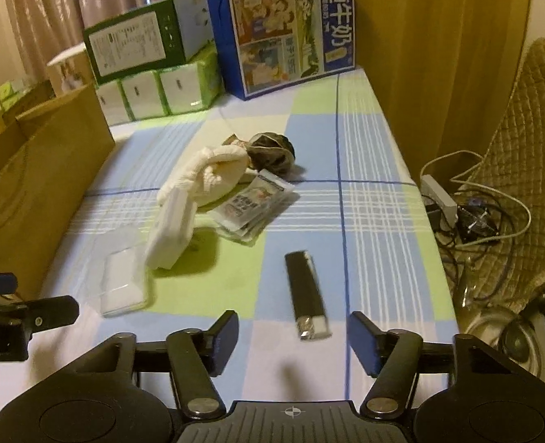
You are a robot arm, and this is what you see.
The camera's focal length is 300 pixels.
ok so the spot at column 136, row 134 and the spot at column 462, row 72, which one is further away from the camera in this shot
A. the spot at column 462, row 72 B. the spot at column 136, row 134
A.
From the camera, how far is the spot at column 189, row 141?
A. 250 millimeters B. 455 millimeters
B.
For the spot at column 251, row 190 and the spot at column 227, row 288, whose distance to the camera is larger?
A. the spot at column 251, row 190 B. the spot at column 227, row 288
A.
